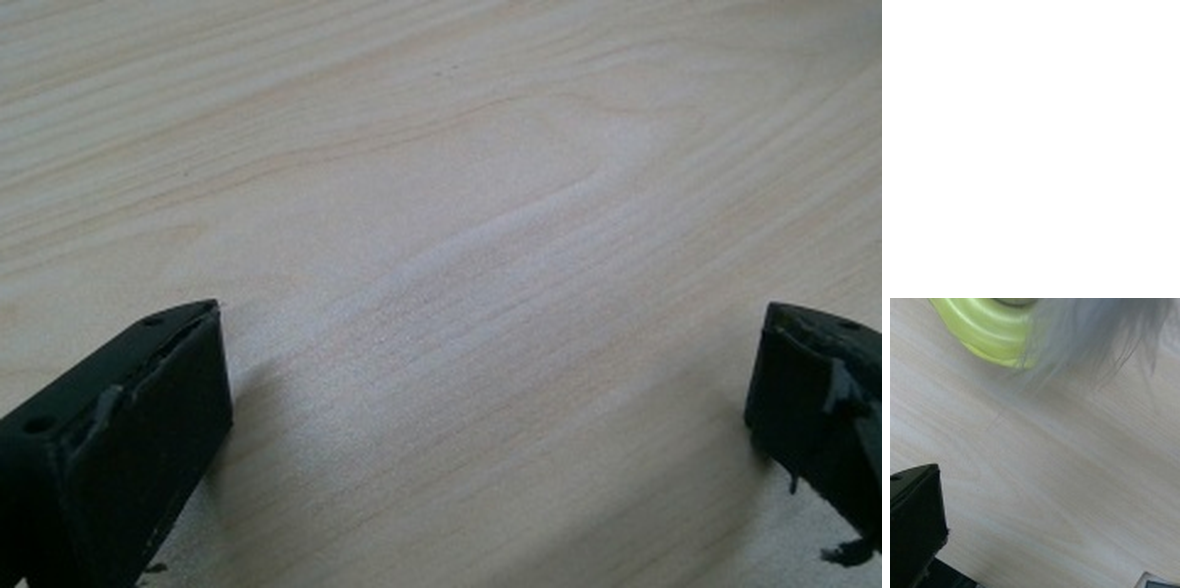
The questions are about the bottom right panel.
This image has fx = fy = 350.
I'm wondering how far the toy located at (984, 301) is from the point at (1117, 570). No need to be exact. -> ~17 centimeters
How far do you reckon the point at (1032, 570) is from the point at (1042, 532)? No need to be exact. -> ~3 centimeters
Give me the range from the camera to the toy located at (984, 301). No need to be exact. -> ~16 centimeters
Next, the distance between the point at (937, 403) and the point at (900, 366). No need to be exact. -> ~3 centimeters
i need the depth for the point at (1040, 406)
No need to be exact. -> ~22 centimeters
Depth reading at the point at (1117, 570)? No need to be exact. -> ~22 centimeters
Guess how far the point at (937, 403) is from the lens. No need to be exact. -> ~23 centimeters
